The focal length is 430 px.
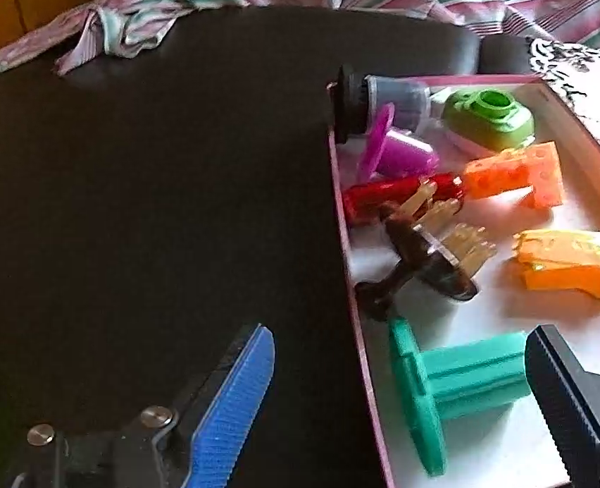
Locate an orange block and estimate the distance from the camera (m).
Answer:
[514,175], 0.241 m

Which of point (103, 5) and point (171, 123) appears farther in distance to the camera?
point (103, 5)

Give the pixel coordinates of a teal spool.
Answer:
(458, 390)

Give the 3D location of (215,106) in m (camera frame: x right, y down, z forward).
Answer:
(-0.085, -0.127, 0.393)

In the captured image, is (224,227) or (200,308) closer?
(200,308)

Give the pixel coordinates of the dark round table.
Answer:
(105, 178)

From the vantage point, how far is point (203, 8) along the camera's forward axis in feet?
1.887

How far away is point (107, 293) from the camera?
0.874ft

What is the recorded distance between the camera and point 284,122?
0.361 metres

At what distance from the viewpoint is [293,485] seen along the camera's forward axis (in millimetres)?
181

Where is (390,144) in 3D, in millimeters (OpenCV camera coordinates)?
(56, -63, 263)

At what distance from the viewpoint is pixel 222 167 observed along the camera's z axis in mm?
332

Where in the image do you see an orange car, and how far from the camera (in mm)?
(570, 263), 200 mm

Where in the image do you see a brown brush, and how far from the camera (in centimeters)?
(429, 249), 18.3 centimeters

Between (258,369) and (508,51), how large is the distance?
470mm

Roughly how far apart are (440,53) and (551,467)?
42.3 centimetres

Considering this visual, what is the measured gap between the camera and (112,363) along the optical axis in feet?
0.764

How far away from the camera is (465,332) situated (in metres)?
0.211

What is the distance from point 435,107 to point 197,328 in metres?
0.229

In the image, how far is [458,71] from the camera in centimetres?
39.9

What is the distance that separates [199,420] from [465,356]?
122mm

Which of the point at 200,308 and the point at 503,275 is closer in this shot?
the point at 503,275
